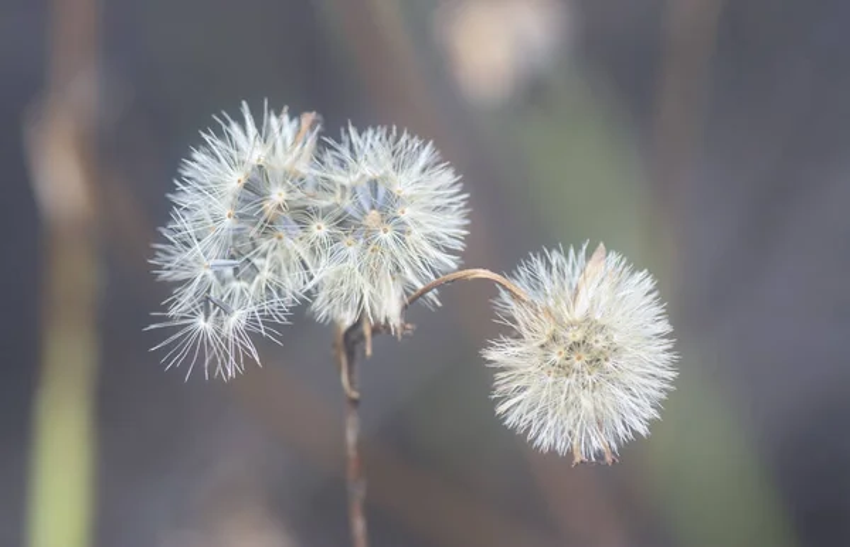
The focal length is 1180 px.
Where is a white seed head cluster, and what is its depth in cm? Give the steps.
Location: (299, 233)
Opposite edges: (160, 278), (458, 179)
Apparent span = √((458 - 160)² + (278 - 179)²) = 314 px
Physical span ≈ 2.2 cm
Depth = focal length · physical span / apparent span = 1180 · 2.2 / 314 = 8.3 cm
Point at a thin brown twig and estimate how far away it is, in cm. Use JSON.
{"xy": [468, 277], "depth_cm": 7.6}
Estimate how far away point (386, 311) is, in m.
0.08
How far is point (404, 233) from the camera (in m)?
0.08
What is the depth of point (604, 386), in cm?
8.0
